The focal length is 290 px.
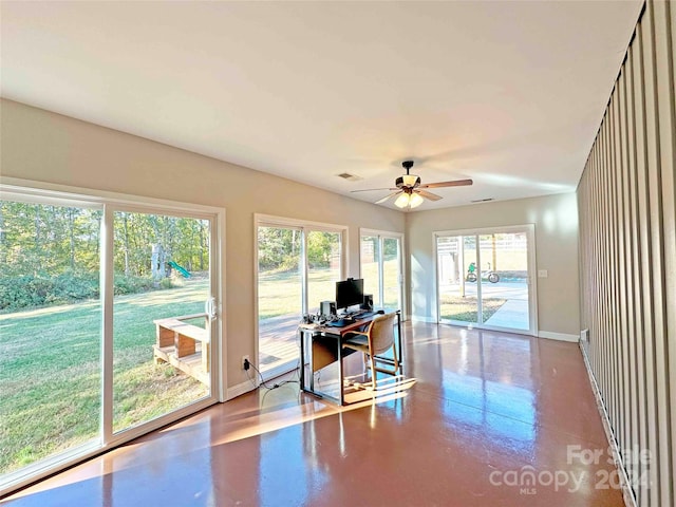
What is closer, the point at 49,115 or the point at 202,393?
the point at 49,115

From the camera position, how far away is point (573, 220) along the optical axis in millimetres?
4973

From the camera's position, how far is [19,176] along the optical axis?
196 centimetres

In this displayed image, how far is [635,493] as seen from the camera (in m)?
1.69

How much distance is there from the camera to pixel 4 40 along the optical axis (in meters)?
1.43

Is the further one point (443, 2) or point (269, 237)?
point (269, 237)

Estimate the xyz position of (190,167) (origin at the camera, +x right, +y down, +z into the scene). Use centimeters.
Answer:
(-151, -88, 294)

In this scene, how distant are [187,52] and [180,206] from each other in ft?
5.31

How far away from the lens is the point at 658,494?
134cm

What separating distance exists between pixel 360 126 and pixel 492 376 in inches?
133

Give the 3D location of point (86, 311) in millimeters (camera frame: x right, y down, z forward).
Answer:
(-2053, 469, 2332)

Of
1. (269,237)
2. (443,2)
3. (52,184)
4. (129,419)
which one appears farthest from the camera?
(269,237)

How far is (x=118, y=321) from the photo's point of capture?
8.16ft

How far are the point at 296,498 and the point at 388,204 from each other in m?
5.03

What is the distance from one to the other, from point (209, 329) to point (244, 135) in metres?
2.03

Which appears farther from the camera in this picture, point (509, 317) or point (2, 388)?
point (509, 317)

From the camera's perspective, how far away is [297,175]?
12.5 feet

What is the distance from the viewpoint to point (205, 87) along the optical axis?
185cm

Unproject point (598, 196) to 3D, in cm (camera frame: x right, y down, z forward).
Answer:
(246, -53, 270)

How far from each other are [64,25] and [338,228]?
12.3 ft

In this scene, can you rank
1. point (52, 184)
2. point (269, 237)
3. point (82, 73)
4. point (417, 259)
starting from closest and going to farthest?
point (82, 73)
point (52, 184)
point (269, 237)
point (417, 259)

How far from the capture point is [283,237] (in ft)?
13.1

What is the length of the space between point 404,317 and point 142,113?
6034 millimetres
